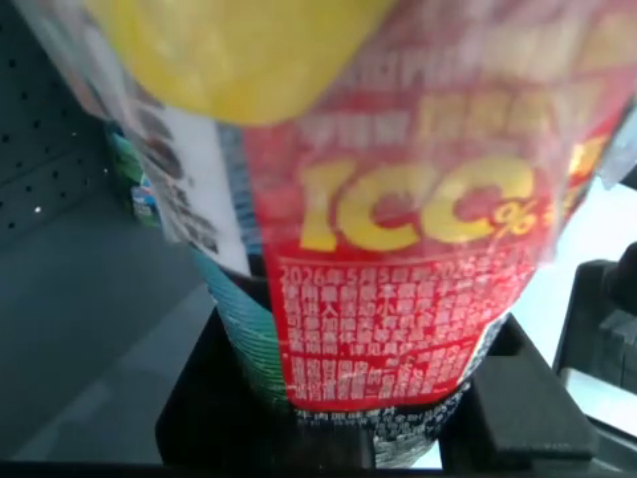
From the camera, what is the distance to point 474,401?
7.2 centimetres

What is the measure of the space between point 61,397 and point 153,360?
0.06 metres

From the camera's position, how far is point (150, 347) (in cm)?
28.9

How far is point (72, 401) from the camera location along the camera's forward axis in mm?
253

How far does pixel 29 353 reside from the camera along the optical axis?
0.883 ft

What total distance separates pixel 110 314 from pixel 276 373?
27.8 cm

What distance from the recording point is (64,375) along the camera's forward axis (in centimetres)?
26.4

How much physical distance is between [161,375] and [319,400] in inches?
9.55

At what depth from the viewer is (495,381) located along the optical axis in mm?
75

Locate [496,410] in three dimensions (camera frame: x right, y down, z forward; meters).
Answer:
(0.029, 0.028, 0.070)

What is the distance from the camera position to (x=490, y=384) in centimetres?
7.4

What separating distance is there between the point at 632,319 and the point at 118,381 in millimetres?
497

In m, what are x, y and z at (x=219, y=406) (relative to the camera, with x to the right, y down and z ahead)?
(-0.017, 0.029, 0.073)

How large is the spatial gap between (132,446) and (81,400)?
0.04 metres

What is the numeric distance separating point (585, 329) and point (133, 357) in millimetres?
436

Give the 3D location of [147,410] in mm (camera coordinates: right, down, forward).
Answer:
(-103, 104, 258)

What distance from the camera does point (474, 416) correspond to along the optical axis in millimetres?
71

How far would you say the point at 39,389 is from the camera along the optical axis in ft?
0.84
